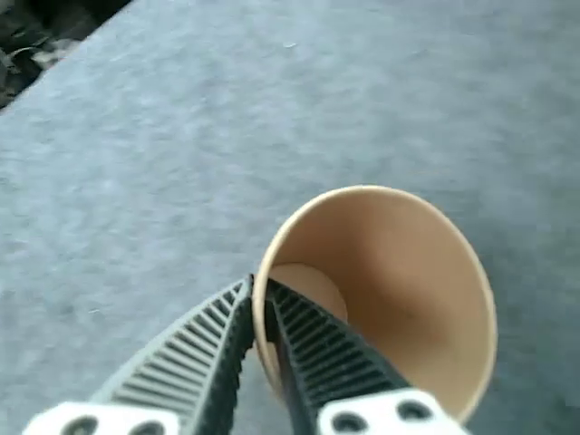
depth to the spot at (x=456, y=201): 23 cm
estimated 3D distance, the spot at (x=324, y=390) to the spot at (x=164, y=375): 3 cm
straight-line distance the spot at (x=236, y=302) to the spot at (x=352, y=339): 3 cm
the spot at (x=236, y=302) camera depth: 11 cm
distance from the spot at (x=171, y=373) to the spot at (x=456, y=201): 19 cm
